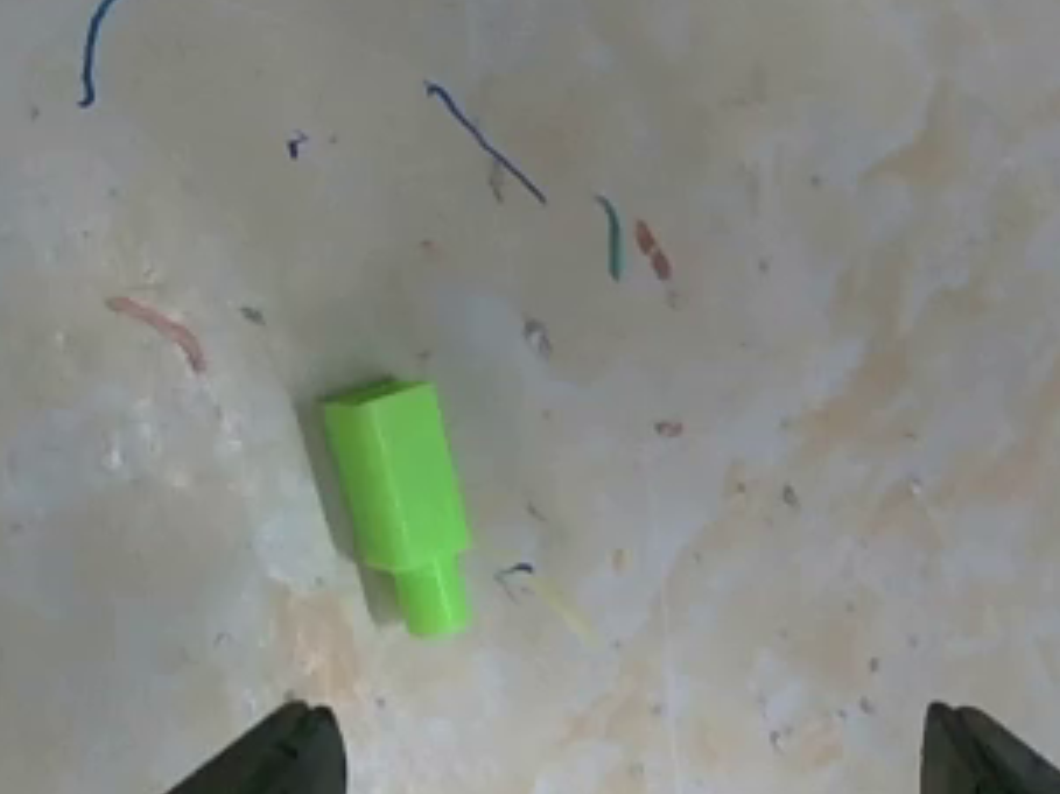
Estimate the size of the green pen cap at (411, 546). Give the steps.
Physical size ≈ 3.6 cm
Edge pixels: (372, 387), (434, 635)
Size in the image = sqrt((434 - 372)^2 + (635 - 387)^2) = 256 px
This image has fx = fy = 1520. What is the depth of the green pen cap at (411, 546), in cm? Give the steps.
Depth = focal length * physical size / size in the image = 1520 * 3.6 / 256 = 21.4 cm
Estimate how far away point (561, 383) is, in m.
0.230
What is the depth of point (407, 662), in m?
0.220
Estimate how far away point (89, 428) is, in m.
0.191
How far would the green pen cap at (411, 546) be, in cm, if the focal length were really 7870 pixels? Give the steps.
Depth = focal length * physical size / size in the image = 7870 * 3.6 / 256 = 110.7 cm
